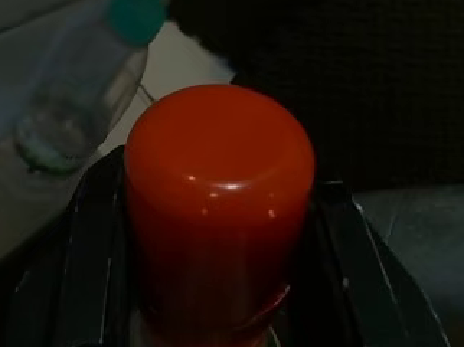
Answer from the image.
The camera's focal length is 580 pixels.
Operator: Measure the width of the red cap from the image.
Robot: 2.4 centimetres
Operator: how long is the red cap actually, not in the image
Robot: 3.9 centimetres
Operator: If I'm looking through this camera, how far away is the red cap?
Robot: 7.6 centimetres
